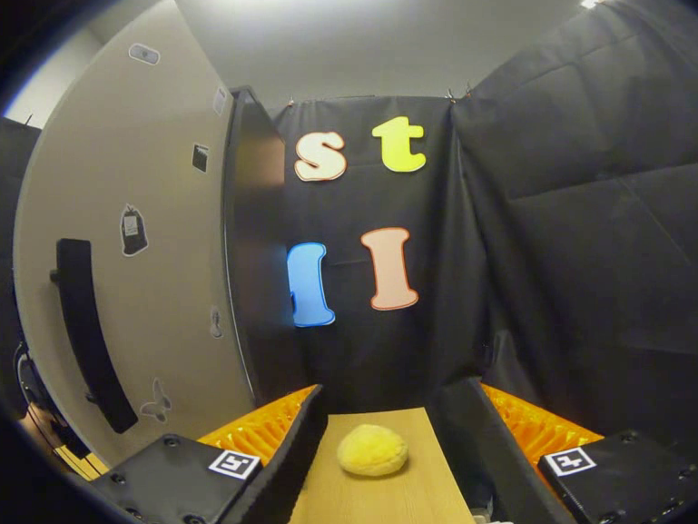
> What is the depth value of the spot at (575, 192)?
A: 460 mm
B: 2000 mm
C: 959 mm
A
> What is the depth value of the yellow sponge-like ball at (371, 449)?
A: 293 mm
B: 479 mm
B
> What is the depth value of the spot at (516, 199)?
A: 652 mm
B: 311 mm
A
